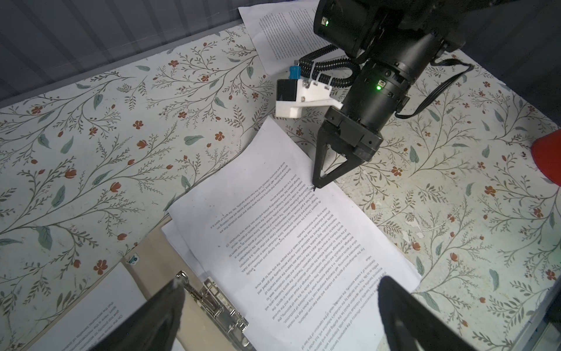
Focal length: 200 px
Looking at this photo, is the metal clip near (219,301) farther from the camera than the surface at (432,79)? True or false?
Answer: False.
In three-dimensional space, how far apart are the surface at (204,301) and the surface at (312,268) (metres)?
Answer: 0.143 m.
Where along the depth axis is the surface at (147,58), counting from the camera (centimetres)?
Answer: 40.1 cm.
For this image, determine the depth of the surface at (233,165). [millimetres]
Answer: 322 mm.
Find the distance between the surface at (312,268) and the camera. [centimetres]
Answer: 27.3 cm.
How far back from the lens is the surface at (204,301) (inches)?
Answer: 9.5 in.
